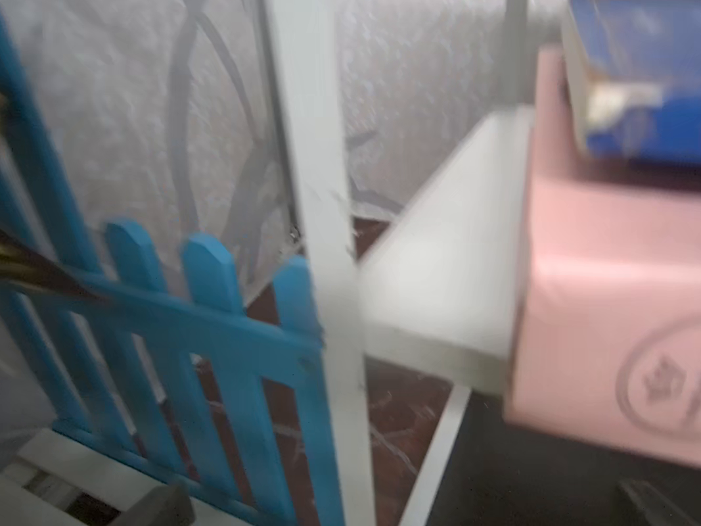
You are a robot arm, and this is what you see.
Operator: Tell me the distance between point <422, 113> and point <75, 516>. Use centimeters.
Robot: Close to 42.2 centimeters.
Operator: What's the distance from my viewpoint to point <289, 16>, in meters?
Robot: The camera is 0.077 meters from point <289, 16>.
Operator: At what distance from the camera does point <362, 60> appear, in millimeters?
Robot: Roughly 472 millimeters from the viewpoint.
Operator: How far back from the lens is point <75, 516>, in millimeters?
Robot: Roughly 249 millimeters.
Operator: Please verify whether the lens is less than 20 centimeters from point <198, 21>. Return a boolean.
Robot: false
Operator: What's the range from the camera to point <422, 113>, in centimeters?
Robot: The camera is 47.6 centimeters from point <422, 113>.
